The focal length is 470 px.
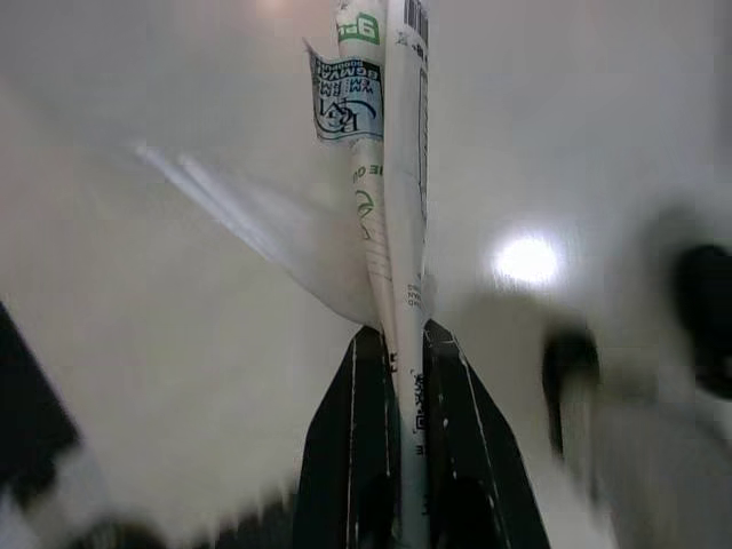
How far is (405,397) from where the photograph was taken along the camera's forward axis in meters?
0.081

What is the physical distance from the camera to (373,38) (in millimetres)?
123

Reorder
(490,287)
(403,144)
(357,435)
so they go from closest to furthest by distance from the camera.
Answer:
(357,435) < (403,144) < (490,287)

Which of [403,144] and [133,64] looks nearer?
[403,144]

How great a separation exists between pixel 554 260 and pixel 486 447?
23.77 inches

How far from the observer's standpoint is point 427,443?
77 millimetres

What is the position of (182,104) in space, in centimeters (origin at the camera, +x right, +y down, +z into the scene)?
(-35.2, -31.2, 85.6)

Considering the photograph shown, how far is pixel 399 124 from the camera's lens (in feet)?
0.334

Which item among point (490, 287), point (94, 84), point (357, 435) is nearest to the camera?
point (357, 435)

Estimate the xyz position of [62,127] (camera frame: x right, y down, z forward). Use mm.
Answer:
(-577, -270, 853)

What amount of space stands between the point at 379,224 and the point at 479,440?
0.045 meters

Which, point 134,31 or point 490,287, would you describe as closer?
point 490,287

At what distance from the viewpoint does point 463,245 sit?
0.654m

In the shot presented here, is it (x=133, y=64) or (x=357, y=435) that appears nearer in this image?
(x=357, y=435)

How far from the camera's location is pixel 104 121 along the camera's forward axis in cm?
86.1

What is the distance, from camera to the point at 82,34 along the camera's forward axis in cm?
88.5

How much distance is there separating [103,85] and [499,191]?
76.9cm

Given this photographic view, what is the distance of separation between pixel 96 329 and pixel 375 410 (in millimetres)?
912

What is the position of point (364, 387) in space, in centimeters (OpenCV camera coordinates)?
(-0.1, 2.0, 7.8)

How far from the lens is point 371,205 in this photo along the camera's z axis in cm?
9.9

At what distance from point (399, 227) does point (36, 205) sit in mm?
985

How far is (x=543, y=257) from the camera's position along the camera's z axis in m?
0.628

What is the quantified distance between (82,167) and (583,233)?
85.2 centimetres
